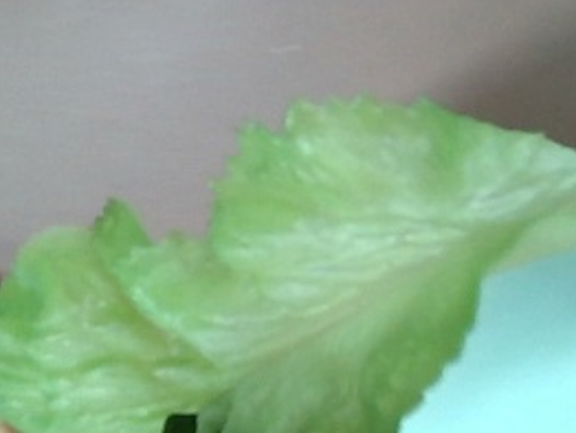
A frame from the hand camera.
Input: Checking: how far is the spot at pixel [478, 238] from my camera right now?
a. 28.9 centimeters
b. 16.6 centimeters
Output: b
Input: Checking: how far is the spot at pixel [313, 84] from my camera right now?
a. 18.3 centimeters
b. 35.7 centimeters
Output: b
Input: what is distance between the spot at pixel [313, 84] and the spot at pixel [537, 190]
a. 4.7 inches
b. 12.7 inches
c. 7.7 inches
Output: c
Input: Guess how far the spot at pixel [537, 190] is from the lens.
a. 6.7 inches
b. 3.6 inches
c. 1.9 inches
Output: a
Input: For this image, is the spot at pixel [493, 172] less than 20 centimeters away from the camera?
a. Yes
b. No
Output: a
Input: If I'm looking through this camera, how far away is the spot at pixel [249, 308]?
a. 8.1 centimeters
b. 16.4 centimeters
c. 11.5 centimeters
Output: b
